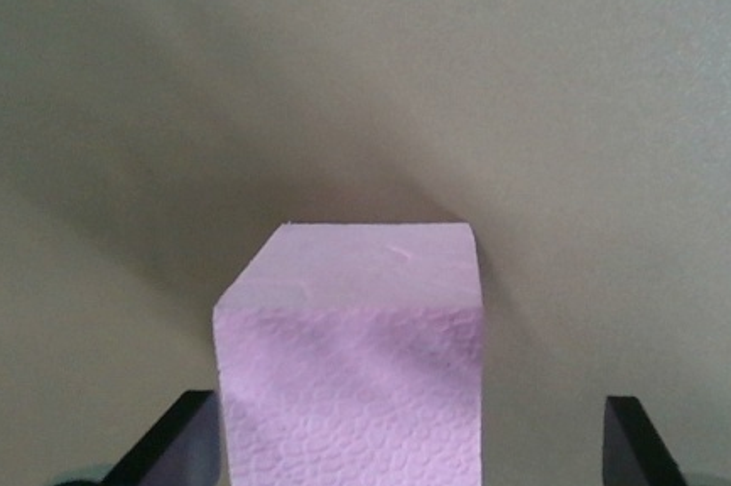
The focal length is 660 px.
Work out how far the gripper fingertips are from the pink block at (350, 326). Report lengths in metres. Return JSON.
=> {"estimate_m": 0.041}
